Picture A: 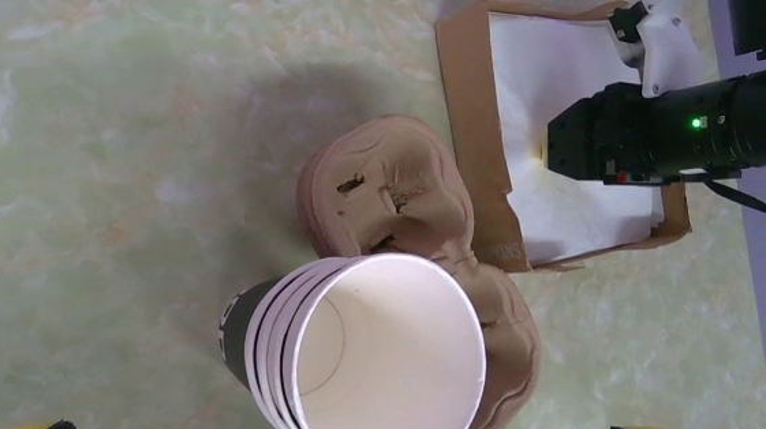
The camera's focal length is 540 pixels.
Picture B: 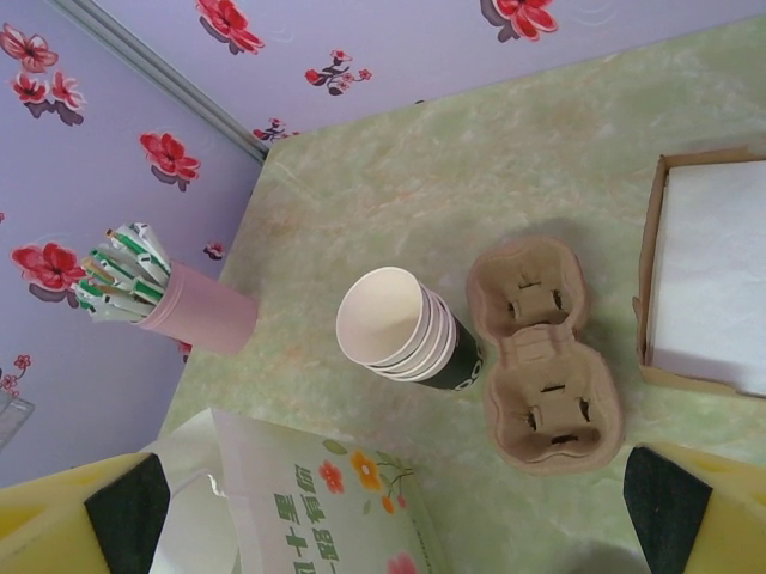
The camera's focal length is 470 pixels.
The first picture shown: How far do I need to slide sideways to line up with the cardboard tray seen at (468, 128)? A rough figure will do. 10 centimetres to the right
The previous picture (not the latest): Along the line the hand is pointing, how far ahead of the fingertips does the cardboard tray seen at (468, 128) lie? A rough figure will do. approximately 33 centimetres
